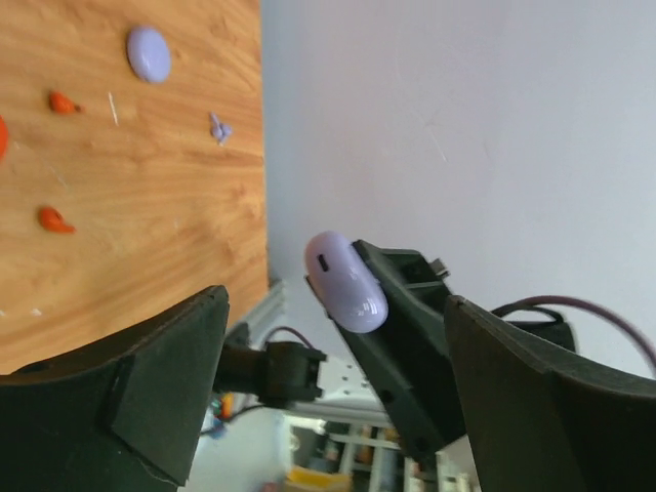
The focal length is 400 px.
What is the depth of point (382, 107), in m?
0.759
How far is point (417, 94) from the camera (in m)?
0.743
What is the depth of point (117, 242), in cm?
37.1
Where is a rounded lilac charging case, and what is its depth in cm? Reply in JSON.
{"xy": [344, 286], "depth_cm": 17.0}
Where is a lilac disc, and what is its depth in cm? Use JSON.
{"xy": [149, 55], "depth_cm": 37.3}
